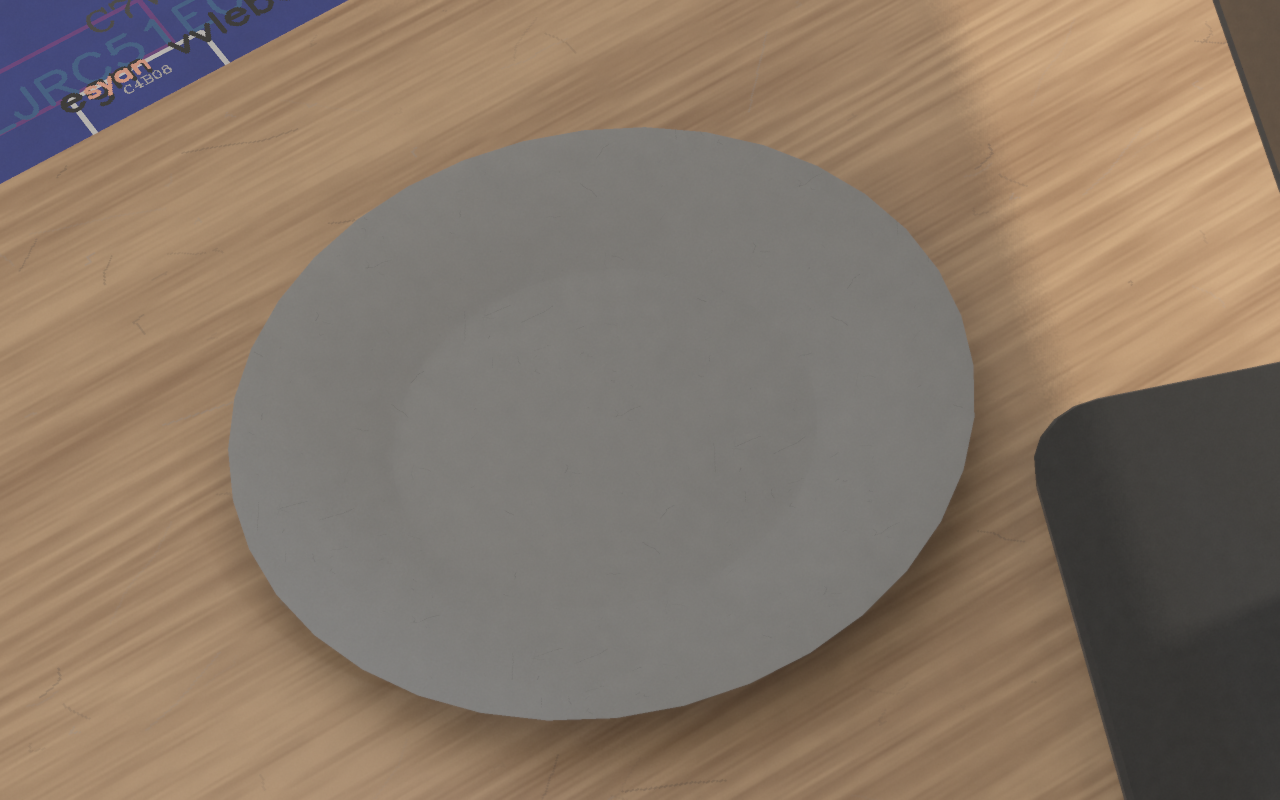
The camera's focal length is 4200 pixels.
Planning a pinch grasp on the plate @ (601,423): how wide is it?
~0.24 m
